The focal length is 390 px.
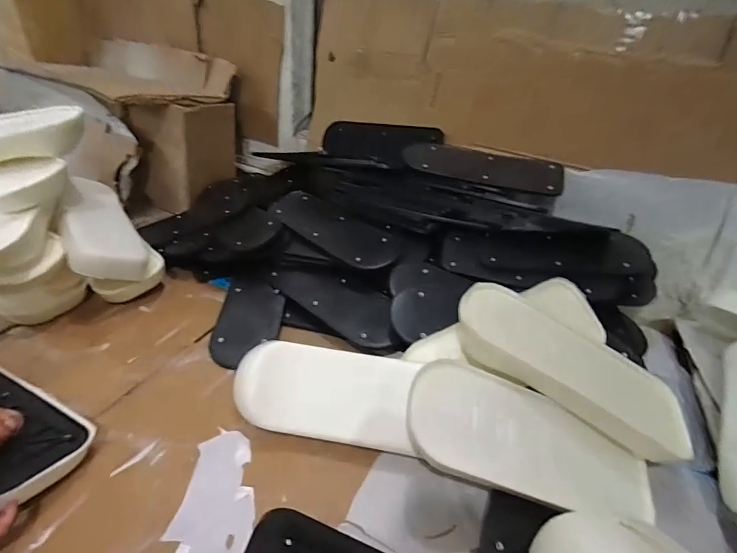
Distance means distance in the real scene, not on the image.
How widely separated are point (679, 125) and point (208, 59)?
138.8 cm

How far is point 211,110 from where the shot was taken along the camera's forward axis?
1238 millimetres

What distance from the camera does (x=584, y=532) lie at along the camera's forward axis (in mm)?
502

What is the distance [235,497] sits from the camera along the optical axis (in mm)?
619

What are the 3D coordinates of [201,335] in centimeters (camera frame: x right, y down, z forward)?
(-38.3, 13.5, 89.6)

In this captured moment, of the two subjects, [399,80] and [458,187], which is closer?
[458,187]

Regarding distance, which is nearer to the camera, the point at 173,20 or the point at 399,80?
the point at 399,80

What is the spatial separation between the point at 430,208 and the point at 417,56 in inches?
17.77

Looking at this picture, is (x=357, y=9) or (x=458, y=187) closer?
(x=458, y=187)

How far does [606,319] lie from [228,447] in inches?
34.15

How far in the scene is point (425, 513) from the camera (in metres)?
0.627

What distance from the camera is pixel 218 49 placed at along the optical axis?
134.7cm

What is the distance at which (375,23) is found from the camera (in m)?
1.141

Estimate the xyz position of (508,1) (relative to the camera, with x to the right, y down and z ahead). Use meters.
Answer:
(0.350, -0.688, 0.981)

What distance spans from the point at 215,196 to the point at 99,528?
897mm

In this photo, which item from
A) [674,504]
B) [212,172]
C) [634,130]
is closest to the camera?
[674,504]

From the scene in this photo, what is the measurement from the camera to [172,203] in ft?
4.223

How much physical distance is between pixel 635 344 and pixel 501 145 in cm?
63.0

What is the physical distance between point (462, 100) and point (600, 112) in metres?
0.365

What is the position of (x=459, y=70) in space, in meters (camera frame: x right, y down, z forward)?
(0.254, -0.580, 1.101)

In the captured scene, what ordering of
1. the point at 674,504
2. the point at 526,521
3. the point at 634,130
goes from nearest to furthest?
the point at 526,521 < the point at 674,504 < the point at 634,130

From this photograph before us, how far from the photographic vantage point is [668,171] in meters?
0.916

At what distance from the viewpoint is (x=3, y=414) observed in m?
0.611
